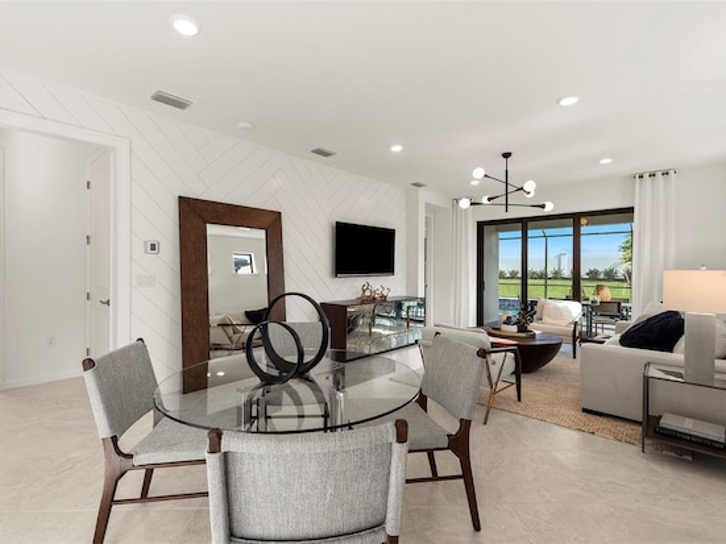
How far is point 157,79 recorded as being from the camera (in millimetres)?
2732

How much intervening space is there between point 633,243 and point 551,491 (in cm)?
509

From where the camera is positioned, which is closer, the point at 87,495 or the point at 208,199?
the point at 87,495

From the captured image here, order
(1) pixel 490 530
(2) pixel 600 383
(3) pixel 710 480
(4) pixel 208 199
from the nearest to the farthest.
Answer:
(1) pixel 490 530 → (3) pixel 710 480 → (2) pixel 600 383 → (4) pixel 208 199

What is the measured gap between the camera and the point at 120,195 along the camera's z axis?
316 centimetres

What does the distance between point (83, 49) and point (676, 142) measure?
5668 mm

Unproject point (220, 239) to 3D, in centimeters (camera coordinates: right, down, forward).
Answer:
(-149, -34, 382)

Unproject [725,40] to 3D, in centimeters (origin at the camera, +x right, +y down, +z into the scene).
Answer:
(221, -142, 239)

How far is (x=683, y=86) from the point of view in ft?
9.73

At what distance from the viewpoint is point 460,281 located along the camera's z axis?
24.9 ft

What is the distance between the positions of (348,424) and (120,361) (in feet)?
3.65

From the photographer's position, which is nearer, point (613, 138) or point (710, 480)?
point (710, 480)

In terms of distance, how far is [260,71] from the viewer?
264 cm

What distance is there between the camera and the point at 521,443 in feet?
8.93

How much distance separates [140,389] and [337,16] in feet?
7.32

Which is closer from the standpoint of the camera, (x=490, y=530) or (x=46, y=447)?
(x=490, y=530)

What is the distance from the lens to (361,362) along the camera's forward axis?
255 cm

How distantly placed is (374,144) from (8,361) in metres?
4.41

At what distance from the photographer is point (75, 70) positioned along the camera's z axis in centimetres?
258

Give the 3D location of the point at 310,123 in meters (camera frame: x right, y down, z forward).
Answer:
(-0.52, -1.44, 3.58)

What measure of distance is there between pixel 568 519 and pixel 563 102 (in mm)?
2992

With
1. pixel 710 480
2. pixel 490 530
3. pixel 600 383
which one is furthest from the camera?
pixel 600 383

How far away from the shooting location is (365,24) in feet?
7.02
